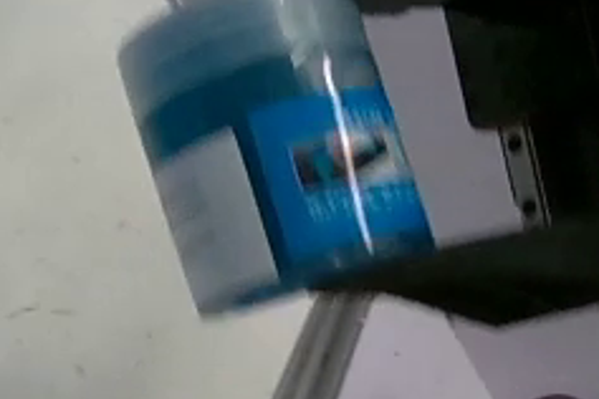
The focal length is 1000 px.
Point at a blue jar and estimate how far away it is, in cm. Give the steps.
Location: (256, 89)
Endpoints: (154, 178), (387, 102)
Apparent span = √((387 - 154)² + (178 - 102)²) = 245 px
Real span ≈ 5.9 cm
Distance = focal length × real span / apparent span = 1000 × 5.9 / 245 = 24.1 cm
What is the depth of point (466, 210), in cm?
70.8
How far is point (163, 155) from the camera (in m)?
0.239
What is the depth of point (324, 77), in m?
0.232
